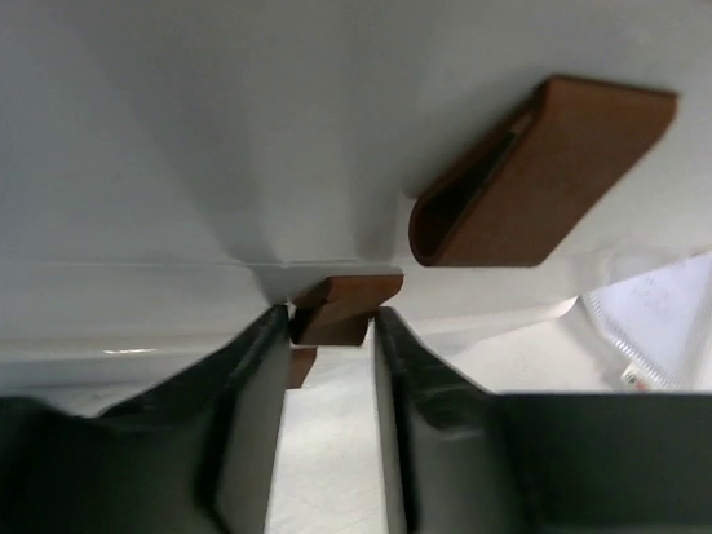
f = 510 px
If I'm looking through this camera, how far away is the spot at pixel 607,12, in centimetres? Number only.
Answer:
5.0
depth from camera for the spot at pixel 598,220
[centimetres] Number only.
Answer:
11.2
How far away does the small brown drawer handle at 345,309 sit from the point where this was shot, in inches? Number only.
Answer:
5.3
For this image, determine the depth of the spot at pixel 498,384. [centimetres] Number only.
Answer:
29.2
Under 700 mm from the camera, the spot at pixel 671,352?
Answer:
Yes.
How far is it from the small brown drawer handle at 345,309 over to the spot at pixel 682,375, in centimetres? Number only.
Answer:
31.0
